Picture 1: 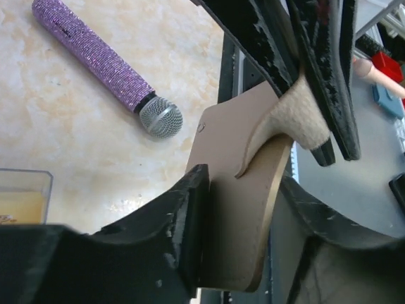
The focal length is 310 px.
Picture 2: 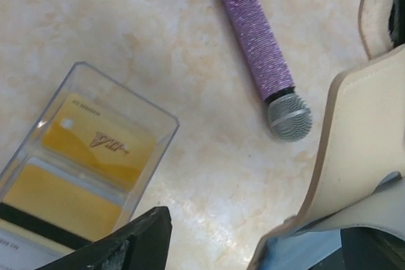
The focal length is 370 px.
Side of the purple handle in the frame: right.
